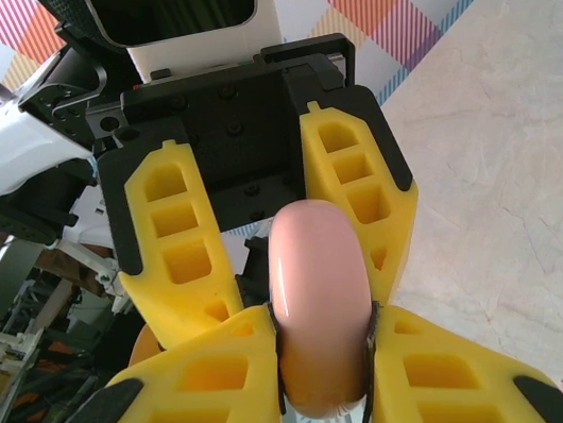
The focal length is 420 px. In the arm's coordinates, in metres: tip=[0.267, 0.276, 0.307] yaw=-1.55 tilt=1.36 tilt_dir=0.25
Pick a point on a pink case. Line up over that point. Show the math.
Pink case: at (317, 301)
Spot straight below the gripper: (325, 332)
Error right in the image ≈ 0.013 m
Error up in the image ≈ -0.002 m
Image right, in the arm's axes = (cos(yaw), sin(yaw)) = (cos(-1.55), sin(-1.55)) = (0.021, -1.000)
Image up, in the arm's axes = (-sin(yaw), cos(yaw)) = (1.000, 0.021)
Move = error right * image right + error up * image up = 0.013 * (0.021, -1.000) + (-0.002) * (1.000, 0.021) = (-0.002, -0.013) m
New position = tip + move = (0.267, 0.276) + (-0.002, -0.013) = (0.265, 0.263) m
Length of the move = sqrt((-0.002)^2 + (-0.013)^2) = 0.013 m
Lined up to begin with (within 0.02 m)? 0.013 < 0.02, so yes
